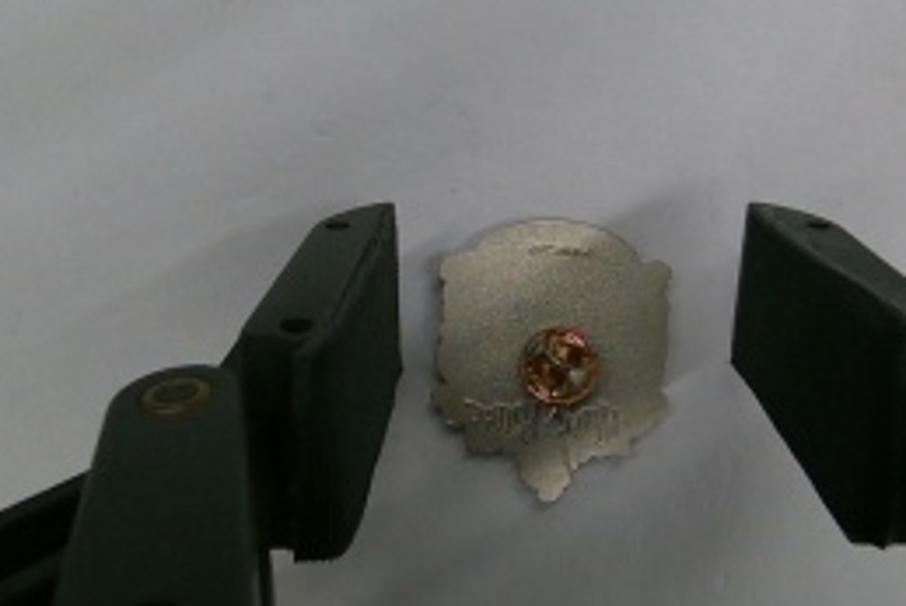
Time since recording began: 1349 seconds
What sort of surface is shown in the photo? It is a plain, pale whitish-grey surface.
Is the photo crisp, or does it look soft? It looks soft and slightly blurry, with fine details hard to make out.
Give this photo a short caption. Metal pin badge between dark gripper jaws
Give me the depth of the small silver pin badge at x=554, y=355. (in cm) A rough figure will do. The depth is 11cm.
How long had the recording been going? 1349 seconds
